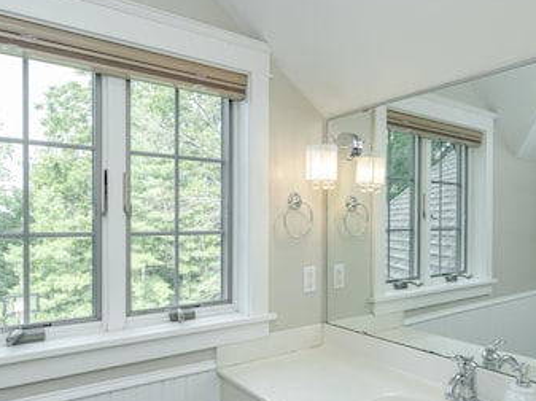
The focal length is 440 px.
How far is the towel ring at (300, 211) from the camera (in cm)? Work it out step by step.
Edge pixels: (298, 192), (298, 239)
Actual size ≈ 22.0 cm
Size in pixels = 239 - 192 = 47 px
Depth = focal length × actual size / size in pixels = 440 × 22.0 / 47 = 206.0 cm
